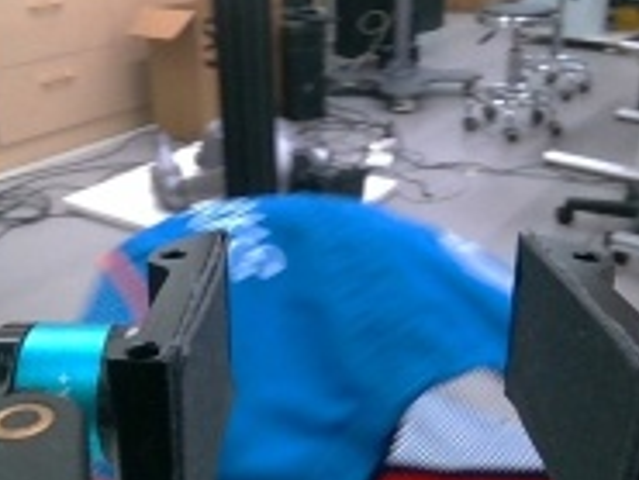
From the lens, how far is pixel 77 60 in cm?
286.1

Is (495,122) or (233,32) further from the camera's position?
(495,122)

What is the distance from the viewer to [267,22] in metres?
1.293

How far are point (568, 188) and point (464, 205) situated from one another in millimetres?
395

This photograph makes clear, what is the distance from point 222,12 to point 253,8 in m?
0.056

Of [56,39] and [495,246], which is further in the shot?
[56,39]

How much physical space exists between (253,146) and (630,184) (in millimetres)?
1649

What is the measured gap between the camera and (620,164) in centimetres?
279.6

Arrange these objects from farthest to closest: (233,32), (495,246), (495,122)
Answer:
(495,122) → (495,246) → (233,32)

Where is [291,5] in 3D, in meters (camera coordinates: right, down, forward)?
(-0.132, -1.102, 3.531)

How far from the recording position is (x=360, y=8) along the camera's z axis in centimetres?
374.4

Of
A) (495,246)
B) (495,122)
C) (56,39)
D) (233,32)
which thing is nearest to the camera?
(233,32)

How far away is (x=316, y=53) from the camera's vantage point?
10.567 ft

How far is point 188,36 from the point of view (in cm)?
280.6

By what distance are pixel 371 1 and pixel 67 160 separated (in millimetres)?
1736

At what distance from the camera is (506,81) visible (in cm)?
342.4

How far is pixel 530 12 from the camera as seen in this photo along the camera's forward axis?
3.147m

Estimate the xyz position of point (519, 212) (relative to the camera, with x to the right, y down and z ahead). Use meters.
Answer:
(0.625, -0.086, 2.363)

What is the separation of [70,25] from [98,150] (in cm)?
48.1

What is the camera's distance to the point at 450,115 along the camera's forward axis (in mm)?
3392

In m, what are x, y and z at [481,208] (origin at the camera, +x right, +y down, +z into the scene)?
(0.516, -0.098, 2.406)

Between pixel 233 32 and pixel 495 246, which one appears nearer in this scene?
pixel 233 32

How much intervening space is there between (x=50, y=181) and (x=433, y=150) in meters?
1.447
